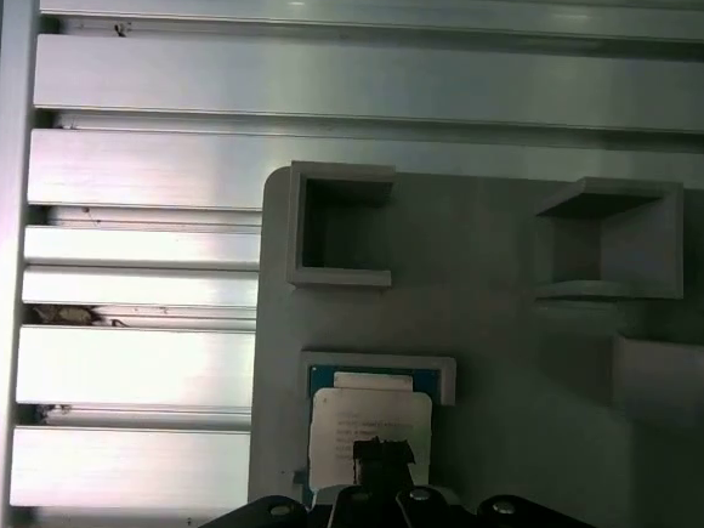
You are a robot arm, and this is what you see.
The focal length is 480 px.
The cpu near <356, 420> is at a depth of 16.9 cm.
The estimated depth of pixel <38, 247> from the camera is 19.2 cm.
Looking through the camera, the fixture plate near <511, 381> is about 18.6 cm away.
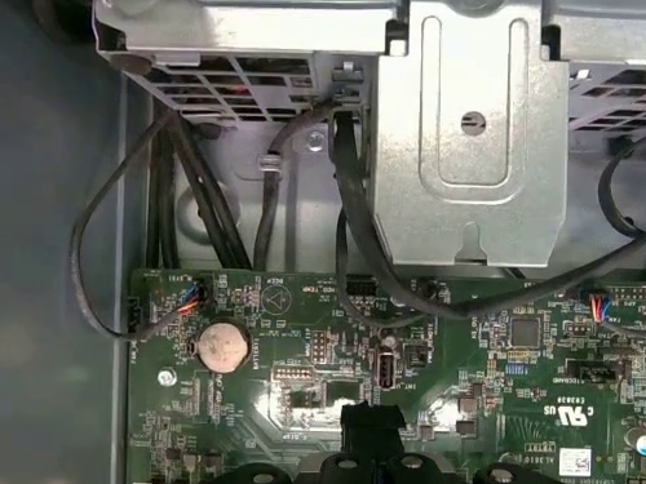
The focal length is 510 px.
The green circuit board near <536, 365> is at a depth of 20.9 cm.
The estimated depth of pixel <92, 270> from the camera is 18.7 cm.
Looking through the camera, pixel <151, 409> is about 21.6 cm away.
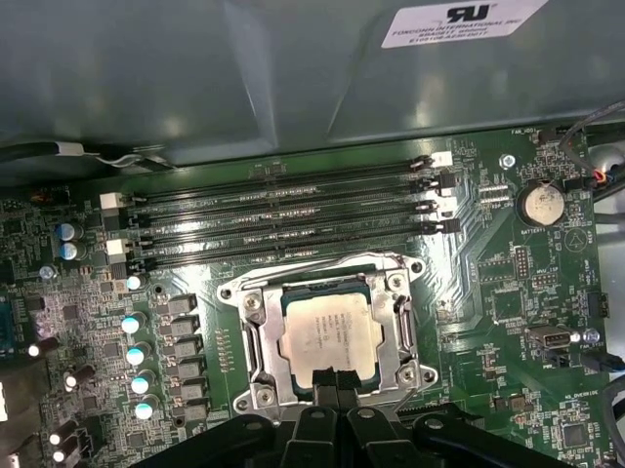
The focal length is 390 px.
The cpu near <330, 336> is at a depth of 18.5 cm.
The estimated depth of pixel <162, 188> from the camera is 18.5 cm.
Looking through the camera, the green motherboard near <509, 292> is about 19.7 cm away.
